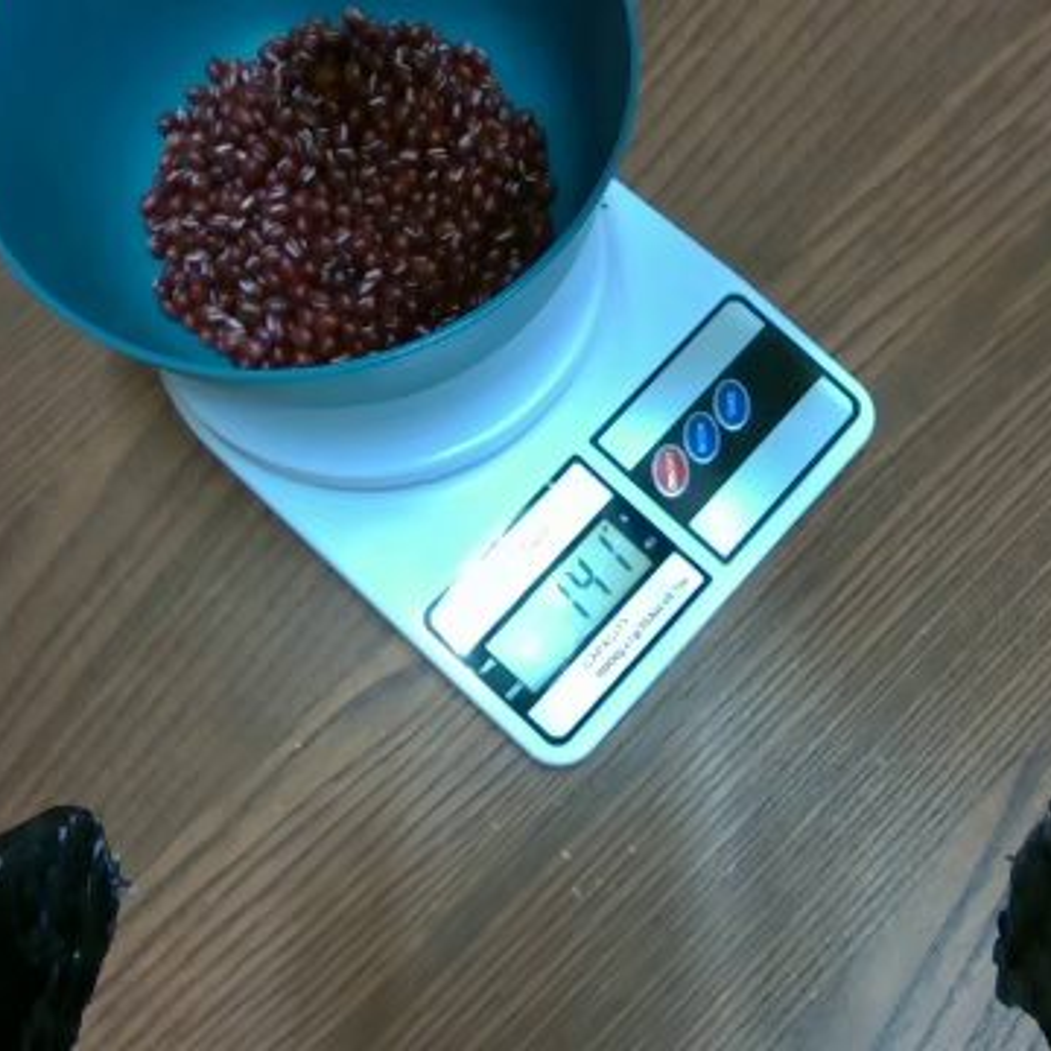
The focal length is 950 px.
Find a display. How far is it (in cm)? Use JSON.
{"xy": [602, 567], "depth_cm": 28.0}
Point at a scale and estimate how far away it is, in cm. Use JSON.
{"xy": [550, 506], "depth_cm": 28.2}
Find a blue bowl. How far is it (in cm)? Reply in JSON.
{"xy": [77, 68], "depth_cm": 25.9}
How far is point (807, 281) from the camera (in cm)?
32.1
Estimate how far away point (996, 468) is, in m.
0.304
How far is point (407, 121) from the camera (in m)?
0.276
